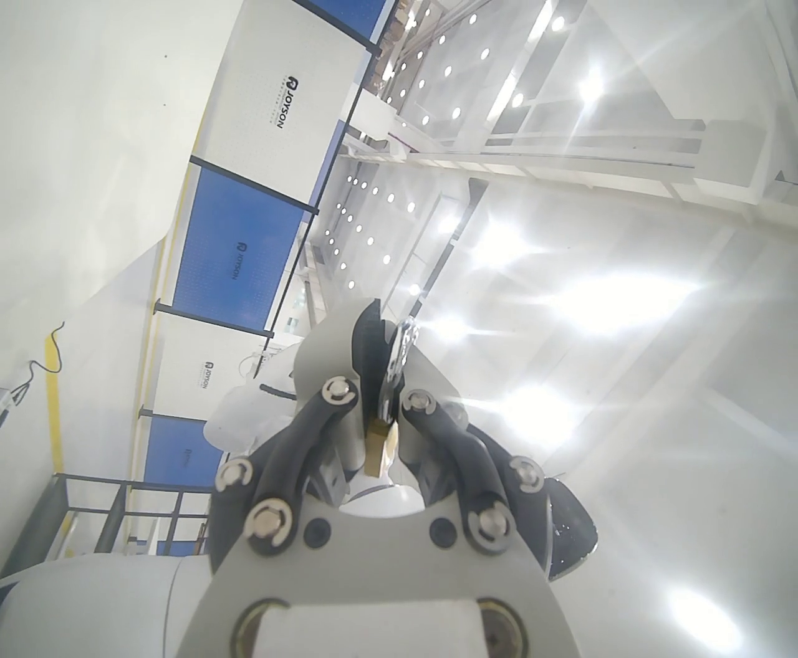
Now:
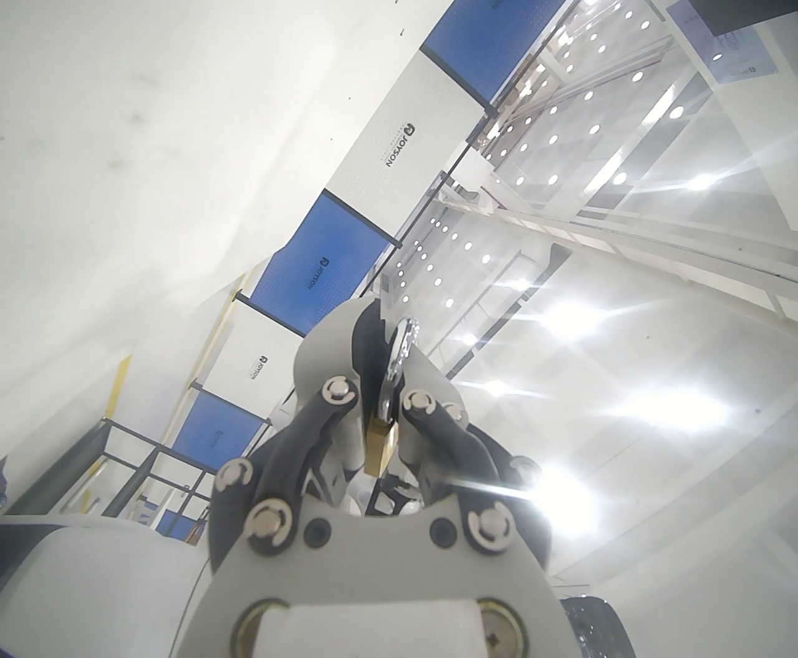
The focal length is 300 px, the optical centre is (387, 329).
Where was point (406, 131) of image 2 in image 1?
[289, 85]
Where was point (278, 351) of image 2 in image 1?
[223, 353]
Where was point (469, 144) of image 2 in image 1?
[362, 89]
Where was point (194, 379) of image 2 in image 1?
[141, 406]
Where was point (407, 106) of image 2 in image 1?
[282, 56]
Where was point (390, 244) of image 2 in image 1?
[306, 212]
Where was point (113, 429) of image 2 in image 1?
[69, 481]
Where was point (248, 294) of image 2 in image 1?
[169, 302]
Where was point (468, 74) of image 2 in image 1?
[341, 12]
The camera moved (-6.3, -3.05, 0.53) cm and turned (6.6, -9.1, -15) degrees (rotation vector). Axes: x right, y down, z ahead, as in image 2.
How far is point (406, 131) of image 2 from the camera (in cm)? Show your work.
Same point in image 1: (289, 85)
Lens distortion: too large to triangulate
Depth by eye ≈ 256.0 cm
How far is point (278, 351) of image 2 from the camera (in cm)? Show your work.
Same point in image 1: (223, 353)
Lens distortion: small
Corrected for the turn = (223, 353) rotated by (-6.6, 9.1, 15) degrees = (274, 350)
Shift in x = 274 - 278 = -4 px, too small to triangulate
Depth by eye ≈ 363.5 cm
